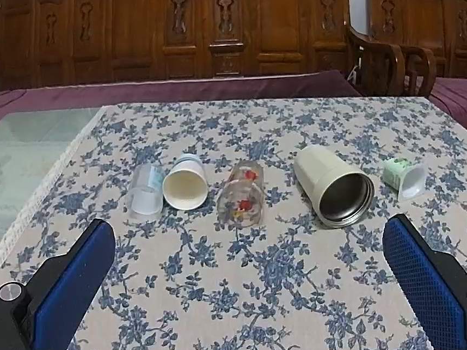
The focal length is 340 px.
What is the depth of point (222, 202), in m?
0.525
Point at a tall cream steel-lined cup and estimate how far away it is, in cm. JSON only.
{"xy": [339, 191], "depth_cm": 50.3}
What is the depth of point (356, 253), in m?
0.416
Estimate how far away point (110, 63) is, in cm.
153.1
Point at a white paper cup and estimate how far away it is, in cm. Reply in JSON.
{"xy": [185, 186], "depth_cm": 49.8}
